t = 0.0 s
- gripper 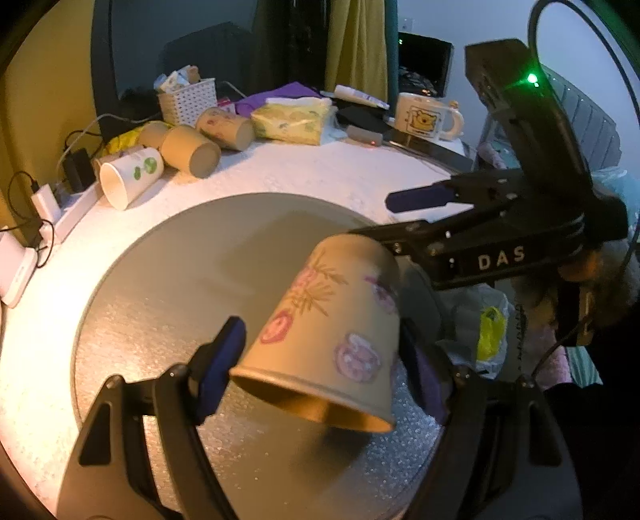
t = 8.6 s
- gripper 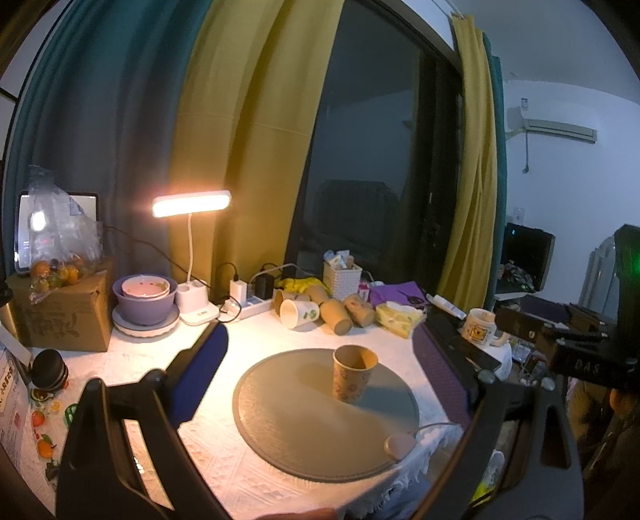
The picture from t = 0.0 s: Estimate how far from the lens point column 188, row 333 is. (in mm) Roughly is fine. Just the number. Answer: 151
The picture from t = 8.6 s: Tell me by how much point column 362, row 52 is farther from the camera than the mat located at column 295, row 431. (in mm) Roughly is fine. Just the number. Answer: 551
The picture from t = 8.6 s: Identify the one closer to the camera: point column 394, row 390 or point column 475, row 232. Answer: point column 394, row 390
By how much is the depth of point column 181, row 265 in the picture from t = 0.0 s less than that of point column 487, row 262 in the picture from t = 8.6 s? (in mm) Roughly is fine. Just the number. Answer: 935
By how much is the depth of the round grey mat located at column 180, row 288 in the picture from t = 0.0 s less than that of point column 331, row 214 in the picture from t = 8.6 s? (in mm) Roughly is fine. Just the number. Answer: 773
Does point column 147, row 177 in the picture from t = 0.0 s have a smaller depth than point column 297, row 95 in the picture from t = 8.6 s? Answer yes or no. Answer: Yes
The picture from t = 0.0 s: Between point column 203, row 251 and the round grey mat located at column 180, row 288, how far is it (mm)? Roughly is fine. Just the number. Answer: 42
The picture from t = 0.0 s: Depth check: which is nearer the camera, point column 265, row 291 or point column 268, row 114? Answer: point column 265, row 291
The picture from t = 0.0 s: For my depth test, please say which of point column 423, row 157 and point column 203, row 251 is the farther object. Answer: point column 423, row 157
